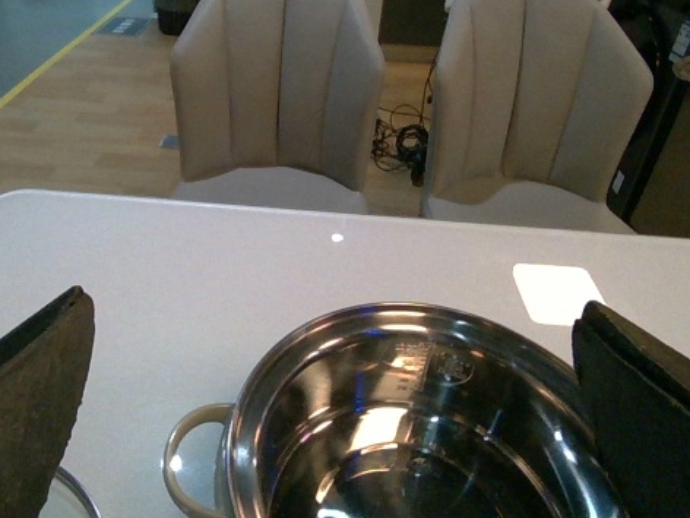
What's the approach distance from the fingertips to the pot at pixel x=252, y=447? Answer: 0.137m
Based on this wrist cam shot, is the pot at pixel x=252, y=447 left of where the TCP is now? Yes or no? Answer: yes
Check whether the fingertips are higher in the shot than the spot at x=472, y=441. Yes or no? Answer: yes
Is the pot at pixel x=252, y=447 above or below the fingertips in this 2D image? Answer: below
